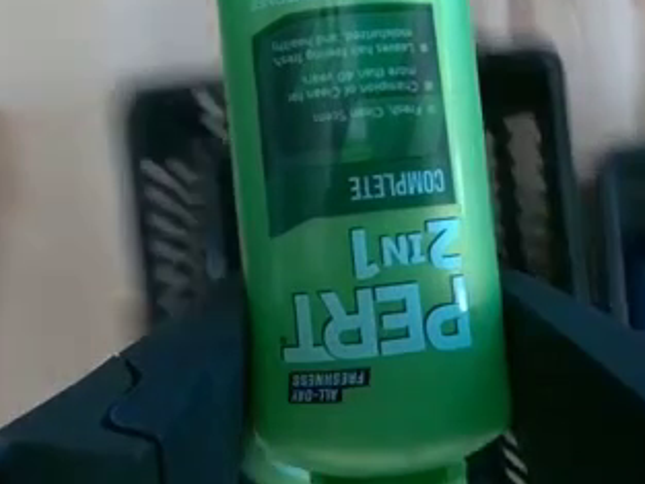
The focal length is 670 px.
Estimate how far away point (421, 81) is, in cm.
9.1
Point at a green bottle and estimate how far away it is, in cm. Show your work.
Pixel: (357, 159)
Opposite edges: (240, 233), (491, 215)
Span in pixels = √((491 − 240)² + (233 − 215)²) = 252 px
Real span ≈ 3.5 cm
Depth = focal length × real span ÷ span in pixels = 670 × 3.5 ÷ 252 = 9.3 cm
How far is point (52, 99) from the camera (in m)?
0.21
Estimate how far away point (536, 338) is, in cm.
8.6
